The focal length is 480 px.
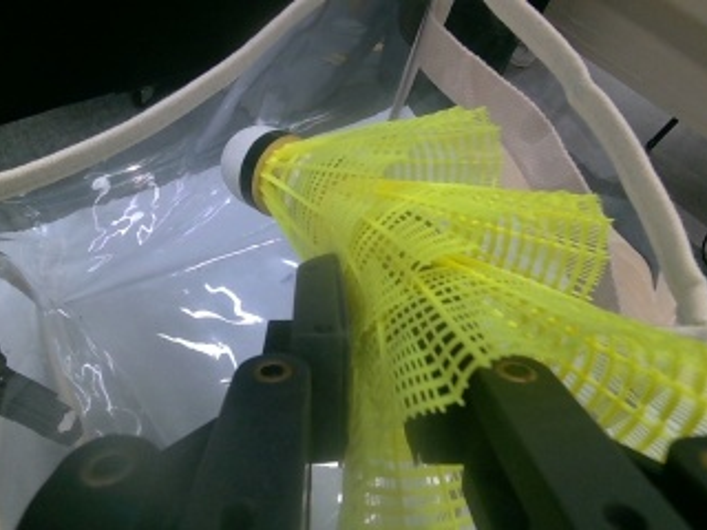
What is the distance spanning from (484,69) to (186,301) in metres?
0.233

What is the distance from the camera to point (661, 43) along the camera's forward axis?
125.1cm

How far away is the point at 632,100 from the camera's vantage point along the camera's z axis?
1.737m

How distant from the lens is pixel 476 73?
23.5 centimetres

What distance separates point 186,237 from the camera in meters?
0.354

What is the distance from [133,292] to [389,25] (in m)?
0.235

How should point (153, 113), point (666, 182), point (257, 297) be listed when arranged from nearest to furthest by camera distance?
point (153, 113) → point (257, 297) → point (666, 182)

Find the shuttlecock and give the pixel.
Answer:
(427, 255)

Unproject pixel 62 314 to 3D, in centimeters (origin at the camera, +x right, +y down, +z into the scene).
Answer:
(-19.1, 3.3, 30.2)

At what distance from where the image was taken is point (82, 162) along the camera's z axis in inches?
5.48

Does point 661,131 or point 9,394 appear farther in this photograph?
point 661,131

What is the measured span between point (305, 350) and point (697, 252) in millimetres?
1698

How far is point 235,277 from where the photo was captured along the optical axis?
0.342m

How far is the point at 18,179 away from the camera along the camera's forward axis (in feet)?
0.396

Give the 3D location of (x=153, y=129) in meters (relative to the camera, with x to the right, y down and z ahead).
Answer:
(-0.065, -0.044, 0.151)

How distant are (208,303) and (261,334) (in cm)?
4.4

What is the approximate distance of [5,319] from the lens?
295 millimetres

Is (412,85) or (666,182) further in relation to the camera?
(666,182)
